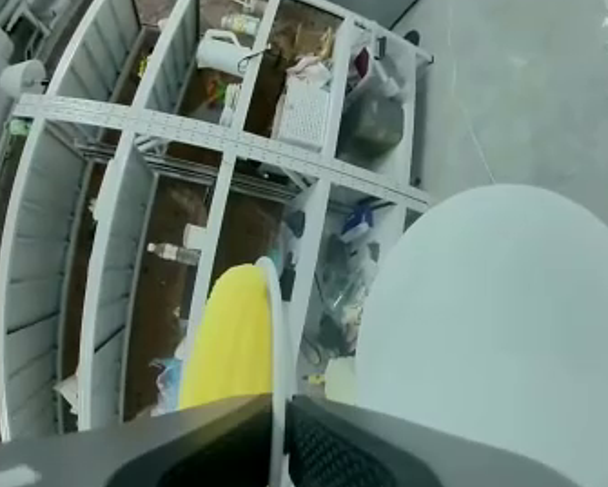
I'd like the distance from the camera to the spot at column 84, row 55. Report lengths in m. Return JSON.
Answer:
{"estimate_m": 1.00}
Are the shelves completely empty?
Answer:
No, they hold various items.
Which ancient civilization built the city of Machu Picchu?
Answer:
The Inca civilization built Machu Picchu.
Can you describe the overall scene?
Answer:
The view is tilted and shows pale metal shelving holding assorted items, including a clear bottle and a white pitcher. A bright yellow object and a large, smooth white rounded object are close to the camera. A plain grey floor is visible beyond the shelves.
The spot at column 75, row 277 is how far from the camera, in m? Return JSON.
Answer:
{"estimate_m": 1.31}
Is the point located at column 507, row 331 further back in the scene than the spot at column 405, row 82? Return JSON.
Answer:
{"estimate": false}
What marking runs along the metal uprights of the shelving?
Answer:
Rows of small holes or slots
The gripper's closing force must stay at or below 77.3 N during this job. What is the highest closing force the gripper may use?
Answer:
The gripper may use up to 77.3 N of closing force.
